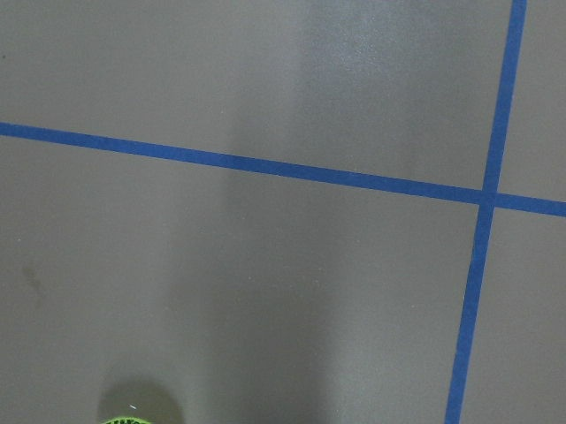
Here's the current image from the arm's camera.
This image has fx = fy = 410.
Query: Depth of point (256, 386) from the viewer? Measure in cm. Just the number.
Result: 30.1
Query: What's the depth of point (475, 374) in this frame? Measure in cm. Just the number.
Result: 28.7
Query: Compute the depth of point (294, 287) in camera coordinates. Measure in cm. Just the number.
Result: 29.9
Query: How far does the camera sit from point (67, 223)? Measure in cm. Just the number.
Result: 31.6
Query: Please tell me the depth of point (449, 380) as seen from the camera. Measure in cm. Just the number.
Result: 28.8
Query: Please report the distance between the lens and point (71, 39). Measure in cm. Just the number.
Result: 31.6
